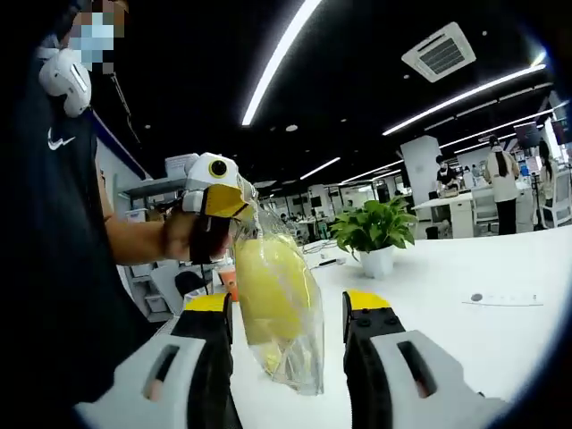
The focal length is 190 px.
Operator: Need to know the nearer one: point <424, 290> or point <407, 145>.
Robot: point <424, 290>
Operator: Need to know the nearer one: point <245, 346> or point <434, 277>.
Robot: point <245, 346>
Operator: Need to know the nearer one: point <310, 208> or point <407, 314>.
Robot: point <407, 314>
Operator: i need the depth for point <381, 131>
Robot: 3991 millimeters
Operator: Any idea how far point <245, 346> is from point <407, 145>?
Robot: 6106 millimeters
